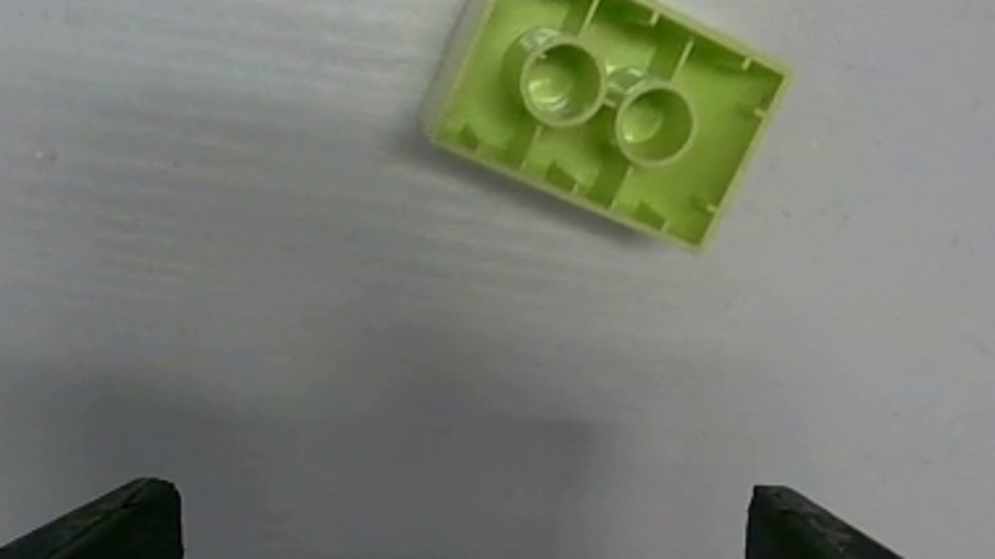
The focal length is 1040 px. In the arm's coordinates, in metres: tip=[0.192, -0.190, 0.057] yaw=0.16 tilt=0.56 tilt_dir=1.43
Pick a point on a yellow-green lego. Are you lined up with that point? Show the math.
Yellow-green lego: pixel (581, 90)
Where the gripper would land: (422, 394)
Error right in the image ≈ 0.023 m
Error up in the image ≈ 0.056 m
Image right, in the arm's axes = (cos(yaw), sin(yaw)) = (cos(0.16), sin(0.16)) = (0.987, 0.159)
Image up, in the arm's axes = (-sin(yaw), cos(yaw)) = (-0.159, 0.987)
Move = error right * image right + error up * image up = 0.023 * (0.987, 0.159) + 0.056 * (-0.159, 0.987) = (0.014, 0.059) m
Goal = tip + move = (0.192, -0.190) + (0.014, 0.059) = (0.206, -0.131) m
Length of the move = sqrt(0.014^2 + 0.059^2) = 0.061 m
Lined up (within 0.02 m)? 0.061 >= 0.02, so no
